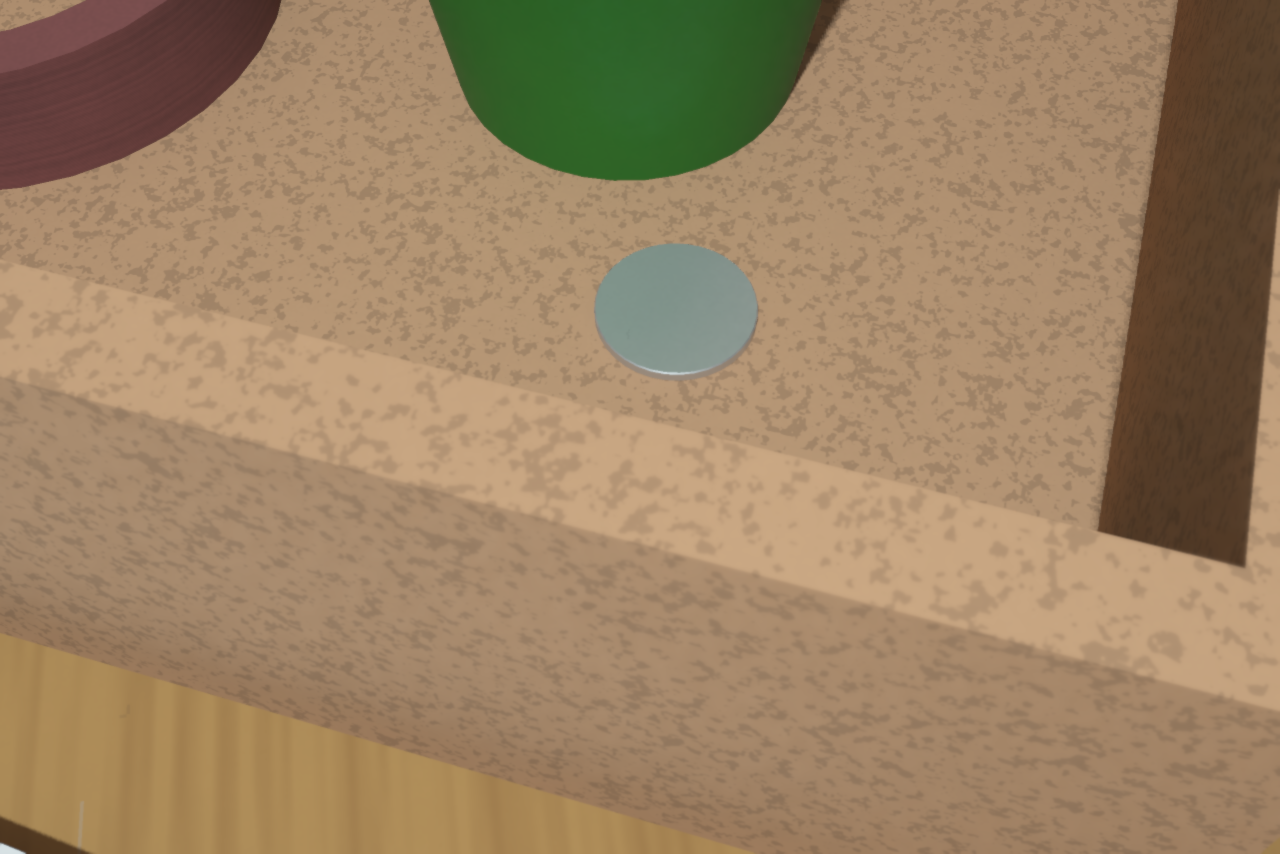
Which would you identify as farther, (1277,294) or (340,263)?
(340,263)

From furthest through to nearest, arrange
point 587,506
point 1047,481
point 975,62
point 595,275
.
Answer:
point 975,62, point 595,275, point 1047,481, point 587,506

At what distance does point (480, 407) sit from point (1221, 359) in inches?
3.09

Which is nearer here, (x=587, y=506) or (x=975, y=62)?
(x=587, y=506)

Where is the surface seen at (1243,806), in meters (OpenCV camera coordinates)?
(0.055, 0.035, 0.137)

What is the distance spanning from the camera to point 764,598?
0.427 feet

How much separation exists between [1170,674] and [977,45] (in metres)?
0.166

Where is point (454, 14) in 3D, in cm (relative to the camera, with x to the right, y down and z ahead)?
(-2.8, -6.2, 22.5)

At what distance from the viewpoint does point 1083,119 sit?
0.830 ft

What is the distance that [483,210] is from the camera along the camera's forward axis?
24.3cm

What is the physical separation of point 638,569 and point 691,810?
0.061 metres

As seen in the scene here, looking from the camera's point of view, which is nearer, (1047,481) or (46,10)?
(1047,481)

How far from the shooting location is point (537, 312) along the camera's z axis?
0.760ft

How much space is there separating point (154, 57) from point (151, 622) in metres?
0.102

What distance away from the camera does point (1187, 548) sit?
0.151 meters

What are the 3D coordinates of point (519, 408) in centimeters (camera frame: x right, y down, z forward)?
(-1.1, -0.2, 13.6)

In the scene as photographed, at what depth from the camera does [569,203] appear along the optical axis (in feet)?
0.799

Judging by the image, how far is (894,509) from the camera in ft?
0.427

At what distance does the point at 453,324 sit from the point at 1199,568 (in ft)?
0.431

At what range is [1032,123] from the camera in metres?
0.253

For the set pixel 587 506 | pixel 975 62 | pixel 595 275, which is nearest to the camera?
pixel 587 506

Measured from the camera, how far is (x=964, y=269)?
236mm

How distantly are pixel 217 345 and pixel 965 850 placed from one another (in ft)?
0.319
